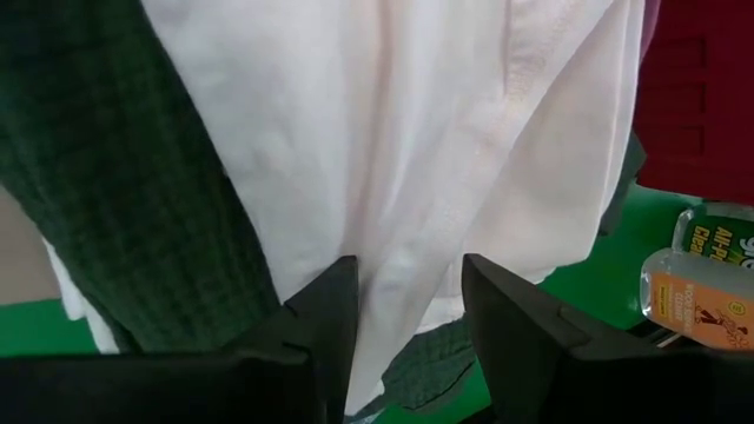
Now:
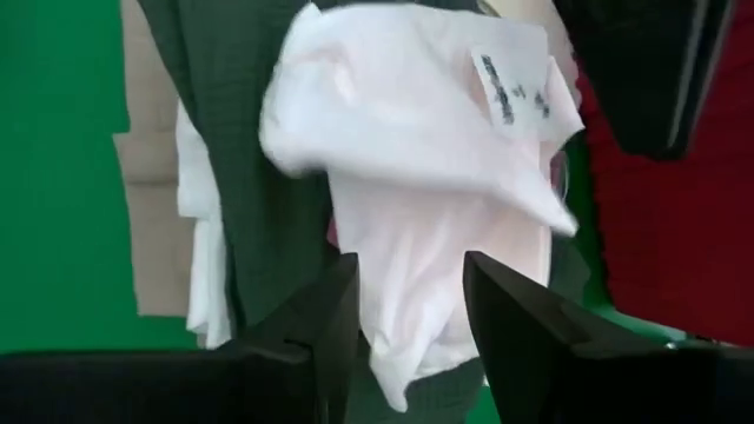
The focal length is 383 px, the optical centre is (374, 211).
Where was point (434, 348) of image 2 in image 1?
[433, 306]
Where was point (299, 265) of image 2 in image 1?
[186, 225]
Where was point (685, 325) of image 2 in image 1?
[731, 195]
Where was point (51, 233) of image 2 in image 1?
out of view
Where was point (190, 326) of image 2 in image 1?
[71, 317]
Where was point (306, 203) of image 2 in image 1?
[164, 109]
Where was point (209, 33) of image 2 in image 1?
out of view
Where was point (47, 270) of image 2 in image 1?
out of view
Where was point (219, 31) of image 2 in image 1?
out of view
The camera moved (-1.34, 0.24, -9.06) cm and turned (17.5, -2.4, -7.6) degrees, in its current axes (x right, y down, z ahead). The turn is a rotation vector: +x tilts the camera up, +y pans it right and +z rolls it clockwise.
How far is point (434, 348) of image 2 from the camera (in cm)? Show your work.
Same point in image 1: (433, 306)
Lens distortion: small
With the camera's turn undone = (433, 306) rotated by (-17.5, 2.4, 7.6) degrees = (436, 456)
Shift in y = 456 - 348 = 108 px
Pixels from centre = 456 - 211 = 245 px
Depth = (focal length * move down - pixels from centre * move ahead) / shift = (383 * 0.24 - 245 * (-9.06)) / 108 = (91.92 - (-2219.7)) / 108 = 2311.62 / 108 = 21.4 cm
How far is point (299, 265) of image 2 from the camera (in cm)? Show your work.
Same point in image 1: (186, 225)
Lens distortion: small
With the camera's turn undone = (186, 225) rotated by (-17.5, 2.4, 7.6) degrees = (189, 320)
Shift in x = 189 - 299 = -110 px
Pixels from centre = 189 - 374 = -185 px
Depth = (focal length * move right - pixels from centre * move ahead) / shift = (383 * (-1.34) - (-185) * (-9.06)) / (-110) = (-513.22 - 1676.1) / (-110) = -2189.32 / (-110) = 19.9 cm
